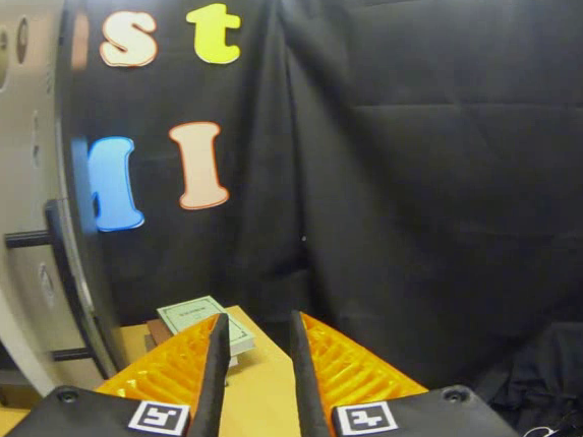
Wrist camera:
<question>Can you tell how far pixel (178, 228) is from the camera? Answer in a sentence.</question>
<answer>Looking through the camera, pixel (178, 228) is about 100.6 cm away.</answer>
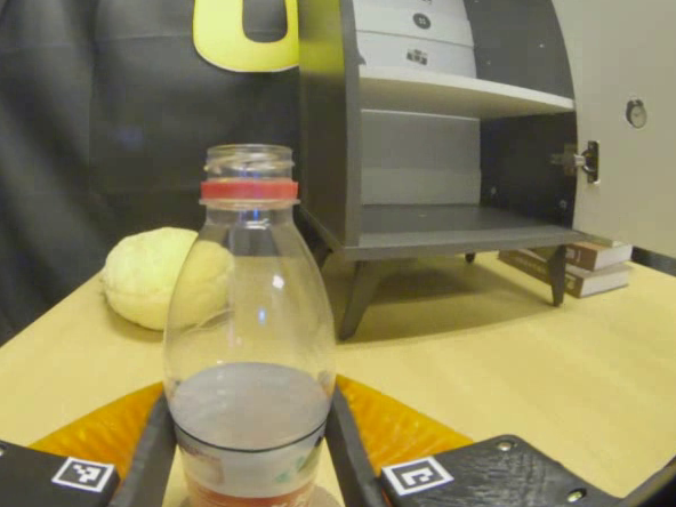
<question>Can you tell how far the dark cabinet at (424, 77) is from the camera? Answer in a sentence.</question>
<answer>Looking through the camera, the dark cabinet at (424, 77) is about 35.2 cm away.</answer>
